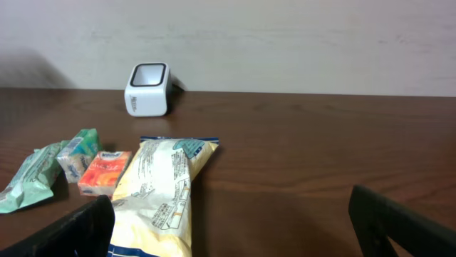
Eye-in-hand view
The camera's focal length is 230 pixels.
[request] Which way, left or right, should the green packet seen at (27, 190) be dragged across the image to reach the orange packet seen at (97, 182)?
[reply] right
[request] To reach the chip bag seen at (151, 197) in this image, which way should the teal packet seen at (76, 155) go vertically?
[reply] down
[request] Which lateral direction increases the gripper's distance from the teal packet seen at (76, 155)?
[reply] right
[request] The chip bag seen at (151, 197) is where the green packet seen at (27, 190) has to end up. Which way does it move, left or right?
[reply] right
